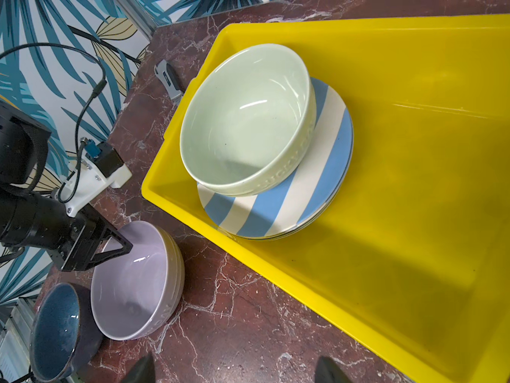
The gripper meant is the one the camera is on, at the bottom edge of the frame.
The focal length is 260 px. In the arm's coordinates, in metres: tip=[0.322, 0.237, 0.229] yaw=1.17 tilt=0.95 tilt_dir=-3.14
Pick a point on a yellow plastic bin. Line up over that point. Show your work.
Yellow plastic bin: pixel (426, 197)
Going straight down, the gripper lands at: (327, 343)
Gap right in the image: about 0.116 m
Gap up in the image: about 0.127 m
Image right, in the arm's axes = (cos(yaw), sin(yaw)) = (cos(1.17), sin(1.17)) = (0.390, 0.921)
Image up, in the arm's axes = (-sin(yaw), cos(yaw)) = (-0.921, 0.390)
Move = gap right * image right + gap up * image up = 0.116 * (0.390, 0.921) + 0.127 * (-0.921, 0.390) = (-0.072, 0.156) m
New position = tip + move = (0.322, 0.237) + (-0.072, 0.156) = (0.250, 0.393) m
Distance to move = sqrt((-0.072)^2 + 0.156^2) = 0.172 m
Lined up to begin with (within 0.02 m)? 0.172 >= 0.02, so no
